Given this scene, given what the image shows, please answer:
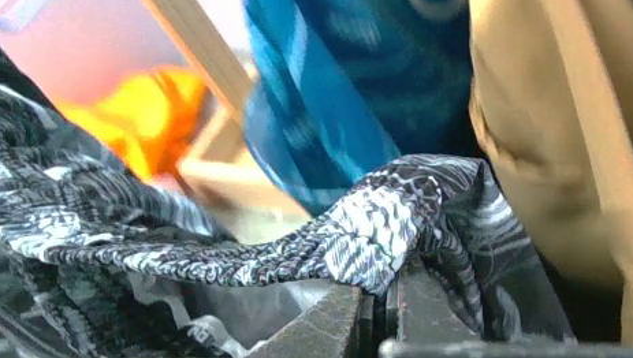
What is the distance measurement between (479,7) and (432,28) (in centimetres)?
10.9

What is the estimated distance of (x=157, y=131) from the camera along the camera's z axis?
73.8 cm

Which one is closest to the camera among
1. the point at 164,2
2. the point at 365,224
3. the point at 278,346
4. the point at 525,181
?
the point at 278,346

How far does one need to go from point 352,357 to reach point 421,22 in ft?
0.768

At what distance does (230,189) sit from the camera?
69.2 cm

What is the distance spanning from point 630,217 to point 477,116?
72 mm

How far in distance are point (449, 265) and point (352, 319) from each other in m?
0.053

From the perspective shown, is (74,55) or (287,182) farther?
(74,55)

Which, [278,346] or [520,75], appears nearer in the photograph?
[278,346]

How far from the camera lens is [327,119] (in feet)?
0.780

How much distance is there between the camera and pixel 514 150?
0.759ft

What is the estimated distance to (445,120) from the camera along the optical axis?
0.999 feet

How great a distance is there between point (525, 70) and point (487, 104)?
33mm

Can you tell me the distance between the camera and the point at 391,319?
95mm

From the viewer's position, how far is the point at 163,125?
750mm

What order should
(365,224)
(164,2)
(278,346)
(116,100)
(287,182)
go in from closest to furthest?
1. (278,346)
2. (365,224)
3. (287,182)
4. (164,2)
5. (116,100)

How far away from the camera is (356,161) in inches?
9.61

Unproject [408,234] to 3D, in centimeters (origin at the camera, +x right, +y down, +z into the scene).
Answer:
(2.0, 1.2, 12.6)

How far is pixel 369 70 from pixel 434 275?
15.1cm

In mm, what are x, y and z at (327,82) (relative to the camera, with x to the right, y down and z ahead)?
(5, -37, 232)

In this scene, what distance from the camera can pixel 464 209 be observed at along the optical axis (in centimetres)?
14.9

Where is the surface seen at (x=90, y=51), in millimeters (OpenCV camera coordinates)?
(-306, -177, 884)

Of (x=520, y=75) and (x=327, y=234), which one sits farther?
(x=520, y=75)
